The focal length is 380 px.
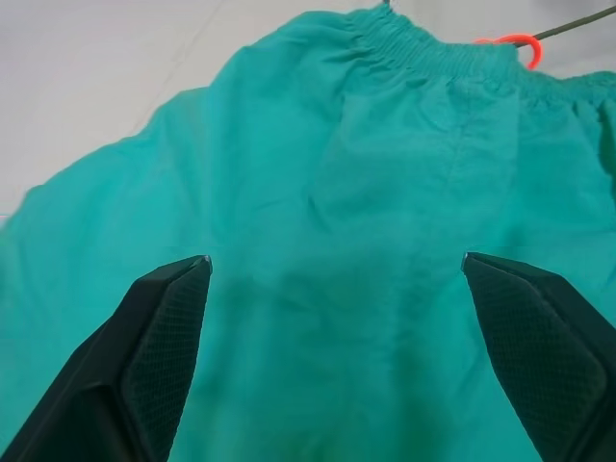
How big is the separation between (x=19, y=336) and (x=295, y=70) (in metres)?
0.21

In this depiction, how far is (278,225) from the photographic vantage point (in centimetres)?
18.4

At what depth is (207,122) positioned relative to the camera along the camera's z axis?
0.21m

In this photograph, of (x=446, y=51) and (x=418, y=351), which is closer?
(x=418, y=351)

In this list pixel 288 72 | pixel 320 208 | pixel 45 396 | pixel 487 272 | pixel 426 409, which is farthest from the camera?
pixel 288 72

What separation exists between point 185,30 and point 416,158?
29.6 centimetres

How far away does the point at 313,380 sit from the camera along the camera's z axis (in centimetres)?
15.4

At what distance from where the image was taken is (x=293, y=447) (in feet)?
0.47

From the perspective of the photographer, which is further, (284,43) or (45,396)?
(284,43)

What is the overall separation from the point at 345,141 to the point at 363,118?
22 mm

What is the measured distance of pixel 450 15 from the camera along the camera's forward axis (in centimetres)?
31.5

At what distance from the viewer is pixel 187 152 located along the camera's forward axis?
207mm

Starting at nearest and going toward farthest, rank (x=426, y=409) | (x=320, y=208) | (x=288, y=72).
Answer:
(x=426, y=409) < (x=320, y=208) < (x=288, y=72)

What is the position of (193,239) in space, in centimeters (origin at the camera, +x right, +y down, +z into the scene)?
(-5.6, 0.3, 18.3)

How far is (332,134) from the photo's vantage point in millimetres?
213

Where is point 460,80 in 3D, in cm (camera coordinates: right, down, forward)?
(8.8, -9.0, 22.0)

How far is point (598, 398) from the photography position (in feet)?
0.19

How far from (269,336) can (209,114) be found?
130 millimetres

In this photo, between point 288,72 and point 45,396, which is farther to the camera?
point 288,72

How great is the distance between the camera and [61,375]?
0.06 m

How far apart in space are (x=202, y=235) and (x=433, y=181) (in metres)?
0.12

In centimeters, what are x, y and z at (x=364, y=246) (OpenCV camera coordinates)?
(2.5, 0.6, 17.5)

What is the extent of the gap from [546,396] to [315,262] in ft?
0.37
